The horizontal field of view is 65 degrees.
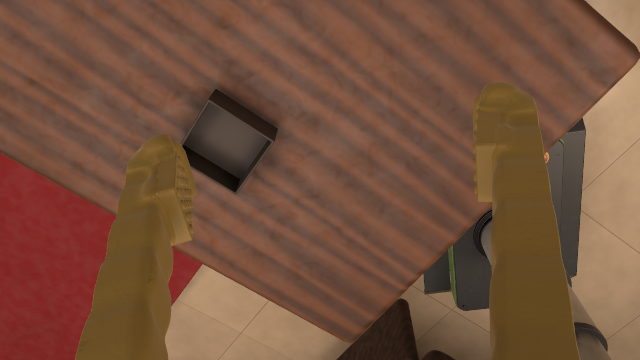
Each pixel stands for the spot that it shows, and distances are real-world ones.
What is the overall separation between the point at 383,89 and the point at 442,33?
0.111m

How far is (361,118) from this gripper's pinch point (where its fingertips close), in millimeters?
583

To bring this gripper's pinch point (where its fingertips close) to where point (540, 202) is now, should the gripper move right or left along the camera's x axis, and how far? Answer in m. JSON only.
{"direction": "right", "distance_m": 0.043}

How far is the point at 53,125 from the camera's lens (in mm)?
768

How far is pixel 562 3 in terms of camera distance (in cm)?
66.5

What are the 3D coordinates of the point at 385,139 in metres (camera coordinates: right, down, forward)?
(0.100, -0.062, 0.762)

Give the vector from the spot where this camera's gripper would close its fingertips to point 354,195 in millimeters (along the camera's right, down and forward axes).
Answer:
(53, 38, 636)

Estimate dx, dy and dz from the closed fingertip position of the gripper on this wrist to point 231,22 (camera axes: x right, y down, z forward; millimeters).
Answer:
(-125, -205, 516)

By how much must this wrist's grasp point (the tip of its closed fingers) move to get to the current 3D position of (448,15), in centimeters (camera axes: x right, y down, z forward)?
(17.2, -21.0, 50.3)

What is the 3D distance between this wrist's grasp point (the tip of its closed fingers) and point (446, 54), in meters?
0.579

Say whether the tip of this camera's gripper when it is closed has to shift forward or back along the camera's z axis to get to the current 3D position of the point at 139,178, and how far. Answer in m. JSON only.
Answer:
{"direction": "back", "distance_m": 0.019}

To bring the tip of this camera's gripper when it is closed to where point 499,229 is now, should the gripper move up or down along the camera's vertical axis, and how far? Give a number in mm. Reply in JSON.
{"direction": "down", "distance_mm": 23}

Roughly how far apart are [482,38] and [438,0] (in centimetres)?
8.2

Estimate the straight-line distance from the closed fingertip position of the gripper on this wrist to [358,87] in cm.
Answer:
56.9

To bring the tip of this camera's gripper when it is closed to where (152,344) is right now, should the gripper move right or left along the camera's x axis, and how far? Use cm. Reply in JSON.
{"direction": "left", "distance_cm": 3.3}

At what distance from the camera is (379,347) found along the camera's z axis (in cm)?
171.1

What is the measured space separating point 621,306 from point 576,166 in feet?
2.573

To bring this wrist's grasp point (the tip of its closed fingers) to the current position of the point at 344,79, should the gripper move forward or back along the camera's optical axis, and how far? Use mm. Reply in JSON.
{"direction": "forward", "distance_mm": 548}

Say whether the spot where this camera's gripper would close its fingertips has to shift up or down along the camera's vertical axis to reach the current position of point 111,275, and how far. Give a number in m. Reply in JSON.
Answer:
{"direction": "down", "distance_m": 0.034}

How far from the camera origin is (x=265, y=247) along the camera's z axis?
862 mm
